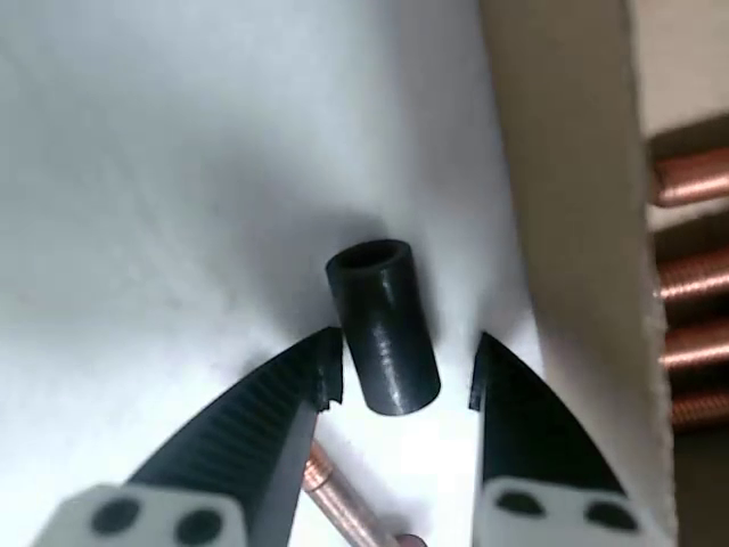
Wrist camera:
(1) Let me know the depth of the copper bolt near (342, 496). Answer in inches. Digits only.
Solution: 5.5
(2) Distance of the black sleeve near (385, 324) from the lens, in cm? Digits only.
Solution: 11.6
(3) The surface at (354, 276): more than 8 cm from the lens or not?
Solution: Yep.
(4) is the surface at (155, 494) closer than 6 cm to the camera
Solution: Nope.
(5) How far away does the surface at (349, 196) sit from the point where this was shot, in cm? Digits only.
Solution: 11.5
